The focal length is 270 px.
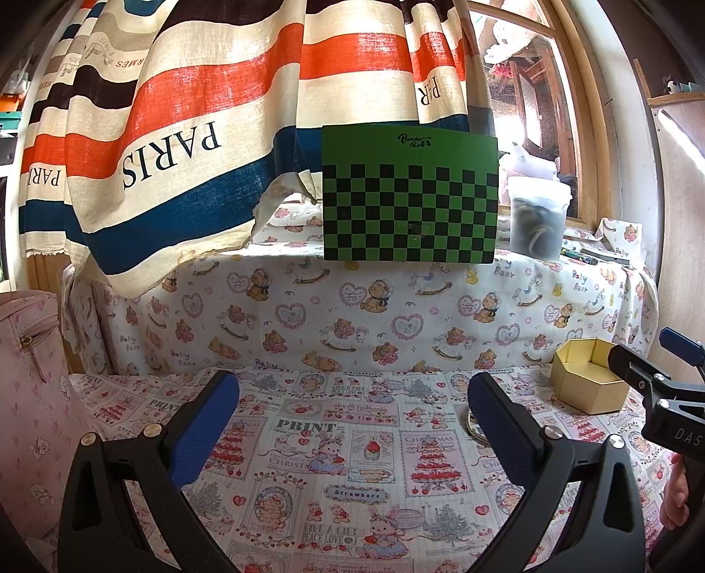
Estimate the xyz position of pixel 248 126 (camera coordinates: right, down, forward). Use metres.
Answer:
(-0.119, -0.196, 0.255)

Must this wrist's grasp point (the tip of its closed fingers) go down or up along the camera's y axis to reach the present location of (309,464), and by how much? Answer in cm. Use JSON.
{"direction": "down", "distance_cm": 9.9}

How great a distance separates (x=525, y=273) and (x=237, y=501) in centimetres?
36.1

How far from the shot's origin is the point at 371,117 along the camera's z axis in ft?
1.000

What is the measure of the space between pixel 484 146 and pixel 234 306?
1.066 ft

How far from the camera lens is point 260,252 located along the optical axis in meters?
0.294

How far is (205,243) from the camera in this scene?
28.7cm

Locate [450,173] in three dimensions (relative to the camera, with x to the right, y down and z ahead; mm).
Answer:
(93, -112, 223)

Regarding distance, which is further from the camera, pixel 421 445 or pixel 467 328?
pixel 467 328

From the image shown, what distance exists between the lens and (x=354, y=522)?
131 millimetres

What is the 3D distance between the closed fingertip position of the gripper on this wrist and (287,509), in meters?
0.122

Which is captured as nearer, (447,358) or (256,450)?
(256,450)

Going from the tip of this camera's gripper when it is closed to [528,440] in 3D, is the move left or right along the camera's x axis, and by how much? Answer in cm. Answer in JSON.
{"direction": "right", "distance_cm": 5.2}

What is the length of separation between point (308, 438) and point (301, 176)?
251 millimetres

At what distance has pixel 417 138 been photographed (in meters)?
0.214

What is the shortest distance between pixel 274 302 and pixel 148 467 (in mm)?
257

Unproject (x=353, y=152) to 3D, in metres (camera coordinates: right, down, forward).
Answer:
(0.003, -0.129, 0.222)

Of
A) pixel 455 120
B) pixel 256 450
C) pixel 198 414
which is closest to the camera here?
pixel 198 414

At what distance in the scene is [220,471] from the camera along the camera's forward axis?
6.49 inches

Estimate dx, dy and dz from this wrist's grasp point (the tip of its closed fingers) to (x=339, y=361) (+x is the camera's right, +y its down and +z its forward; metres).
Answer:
(-0.013, 0.045, 0.185)

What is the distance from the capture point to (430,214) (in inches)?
9.38

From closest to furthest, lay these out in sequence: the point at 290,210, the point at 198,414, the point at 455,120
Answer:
the point at 198,414 < the point at 455,120 < the point at 290,210

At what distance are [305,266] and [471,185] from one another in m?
0.189

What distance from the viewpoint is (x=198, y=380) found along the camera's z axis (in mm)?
295

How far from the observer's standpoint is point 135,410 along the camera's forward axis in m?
0.221

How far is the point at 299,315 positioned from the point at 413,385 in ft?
0.494

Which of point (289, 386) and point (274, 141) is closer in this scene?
point (274, 141)
